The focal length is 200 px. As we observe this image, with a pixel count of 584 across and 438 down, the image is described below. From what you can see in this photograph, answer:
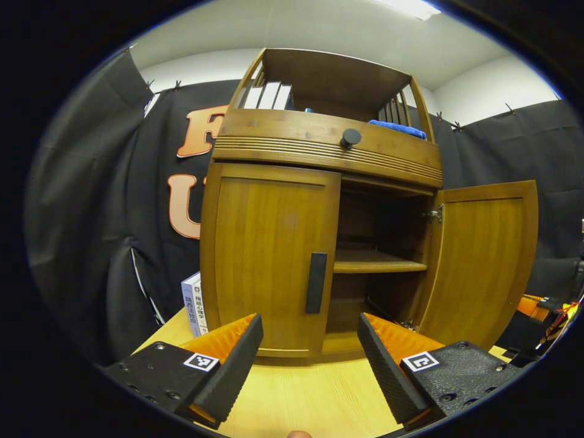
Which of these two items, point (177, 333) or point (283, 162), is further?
point (177, 333)

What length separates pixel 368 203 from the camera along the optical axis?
0.718m

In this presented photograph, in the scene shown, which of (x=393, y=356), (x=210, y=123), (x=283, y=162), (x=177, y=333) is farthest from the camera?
(x=210, y=123)

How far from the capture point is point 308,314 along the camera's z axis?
1.245 feet

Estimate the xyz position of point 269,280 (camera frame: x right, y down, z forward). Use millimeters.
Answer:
(-47, 140, 375)

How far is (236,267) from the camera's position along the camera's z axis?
0.368 meters

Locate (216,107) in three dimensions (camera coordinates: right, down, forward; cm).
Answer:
(-38.3, -60.6, 74.9)

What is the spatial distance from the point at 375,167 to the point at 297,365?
2.087 feet

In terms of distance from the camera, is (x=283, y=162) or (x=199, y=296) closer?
(x=283, y=162)

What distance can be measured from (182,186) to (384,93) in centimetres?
100.1

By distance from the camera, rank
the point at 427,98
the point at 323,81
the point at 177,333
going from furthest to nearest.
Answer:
the point at 427,98 > the point at 323,81 > the point at 177,333

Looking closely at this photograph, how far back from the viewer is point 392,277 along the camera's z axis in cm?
57.7

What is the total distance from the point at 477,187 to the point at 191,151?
1006mm

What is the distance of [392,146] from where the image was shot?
381 millimetres

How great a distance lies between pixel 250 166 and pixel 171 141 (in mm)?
708

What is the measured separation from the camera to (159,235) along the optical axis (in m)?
0.787

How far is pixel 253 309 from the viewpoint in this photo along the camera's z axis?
373mm

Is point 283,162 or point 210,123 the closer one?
point 283,162

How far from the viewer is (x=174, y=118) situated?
2.445 ft

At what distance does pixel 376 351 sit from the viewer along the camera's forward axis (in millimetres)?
82

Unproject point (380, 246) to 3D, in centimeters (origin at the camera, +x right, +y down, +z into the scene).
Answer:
(34.3, 12.3, 69.3)

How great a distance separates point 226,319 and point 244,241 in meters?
0.211

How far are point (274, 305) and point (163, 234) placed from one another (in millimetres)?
717
